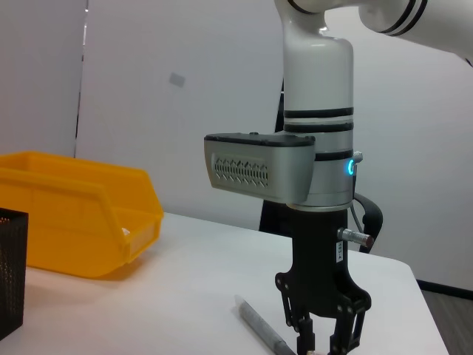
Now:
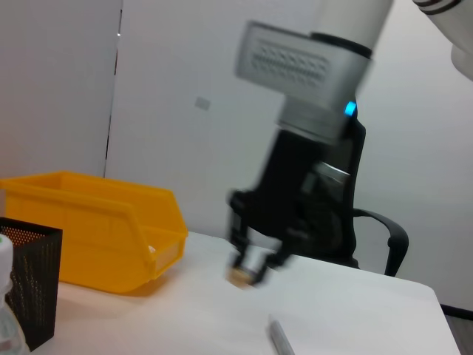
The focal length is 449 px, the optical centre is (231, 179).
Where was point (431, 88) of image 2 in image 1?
[405, 65]
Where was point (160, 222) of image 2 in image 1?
[134, 203]
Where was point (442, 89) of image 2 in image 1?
[416, 66]
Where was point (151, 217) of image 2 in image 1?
[125, 199]
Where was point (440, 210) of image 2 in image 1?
[412, 187]
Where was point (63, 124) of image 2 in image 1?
[29, 102]
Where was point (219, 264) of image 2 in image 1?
[197, 245]
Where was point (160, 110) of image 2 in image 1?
[132, 87]
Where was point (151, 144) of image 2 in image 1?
[123, 123]
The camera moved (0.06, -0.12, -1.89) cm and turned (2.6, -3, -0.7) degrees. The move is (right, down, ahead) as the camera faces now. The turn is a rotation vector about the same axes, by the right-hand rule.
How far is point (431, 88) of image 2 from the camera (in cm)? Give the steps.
In image 1: (405, 65)
Lens distortion: small
With the camera's turn undone = (405, 65) rotated by (-2.6, 3, 0.7) degrees = (432, 86)
Disparity in y = 86 − 88 = -2 px, too small to triangulate
Depth by eye ≈ 245.6 cm
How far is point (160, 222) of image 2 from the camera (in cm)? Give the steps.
In image 1: (134, 203)
Lens distortion: small
With the camera's turn undone = (134, 203) rotated by (-2.6, 3, 0.7) degrees = (158, 222)
Disparity in x = 158 − 160 = -2 px, too small to triangulate
Depth by eye ≈ 66.8 cm
